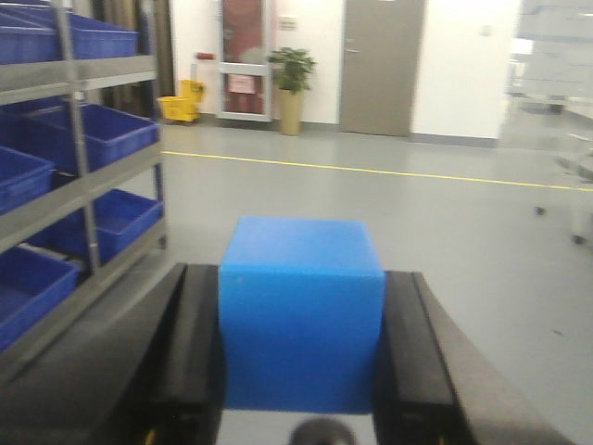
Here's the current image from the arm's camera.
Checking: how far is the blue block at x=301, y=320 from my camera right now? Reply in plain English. The depth of the blue block at x=301, y=320 is 9.3 cm.
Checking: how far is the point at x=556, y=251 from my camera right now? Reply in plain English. The depth of the point at x=556, y=251 is 247.1 cm.
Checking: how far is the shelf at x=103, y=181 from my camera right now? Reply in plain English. The depth of the shelf at x=103, y=181 is 178.9 cm.
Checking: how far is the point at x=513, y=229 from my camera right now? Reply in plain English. The depth of the point at x=513, y=229 is 272.8 cm.
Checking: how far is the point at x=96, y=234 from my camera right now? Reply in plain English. The depth of the point at x=96, y=234 is 188.1 cm.
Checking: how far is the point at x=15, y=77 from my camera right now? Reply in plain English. The depth of the point at x=15, y=77 is 138.0 cm.
